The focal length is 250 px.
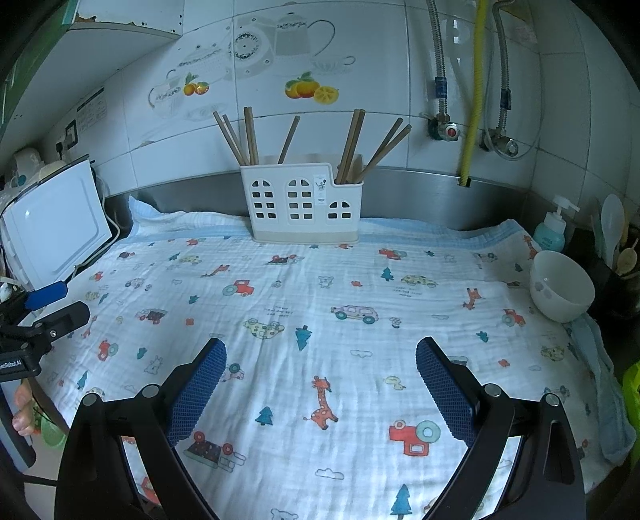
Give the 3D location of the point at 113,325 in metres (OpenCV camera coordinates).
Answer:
(-0.307, 0.080, 0.266)

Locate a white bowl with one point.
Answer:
(562, 286)

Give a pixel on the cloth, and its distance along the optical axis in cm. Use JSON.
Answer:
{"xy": [320, 303], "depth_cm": 30.3}

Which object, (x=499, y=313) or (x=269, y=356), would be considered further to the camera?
(x=499, y=313)

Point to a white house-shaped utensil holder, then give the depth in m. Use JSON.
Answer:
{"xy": [303, 204], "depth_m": 0.378}

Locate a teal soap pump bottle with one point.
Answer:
(553,230)

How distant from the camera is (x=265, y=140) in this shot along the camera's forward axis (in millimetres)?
429

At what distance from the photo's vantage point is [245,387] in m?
0.21

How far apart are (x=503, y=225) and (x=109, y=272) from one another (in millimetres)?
789

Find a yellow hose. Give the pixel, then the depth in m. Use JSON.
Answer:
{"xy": [477, 89], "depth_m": 0.282}

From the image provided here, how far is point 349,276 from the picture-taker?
34.7cm

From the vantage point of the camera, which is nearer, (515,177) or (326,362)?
(326,362)

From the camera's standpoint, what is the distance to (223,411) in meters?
0.19

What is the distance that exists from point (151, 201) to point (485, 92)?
78.6cm

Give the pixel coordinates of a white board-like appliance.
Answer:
(55, 232)

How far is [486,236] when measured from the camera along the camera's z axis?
38.9 centimetres

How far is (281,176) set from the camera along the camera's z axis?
0.35 metres

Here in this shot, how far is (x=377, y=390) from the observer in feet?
0.68

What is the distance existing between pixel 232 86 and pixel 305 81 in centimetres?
14.6

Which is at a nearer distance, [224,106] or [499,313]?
[499,313]

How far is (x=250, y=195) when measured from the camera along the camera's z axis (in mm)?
380

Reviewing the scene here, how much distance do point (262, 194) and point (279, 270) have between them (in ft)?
0.42

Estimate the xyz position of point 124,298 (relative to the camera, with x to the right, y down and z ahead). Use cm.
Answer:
(-32.4, 4.4, 31.5)
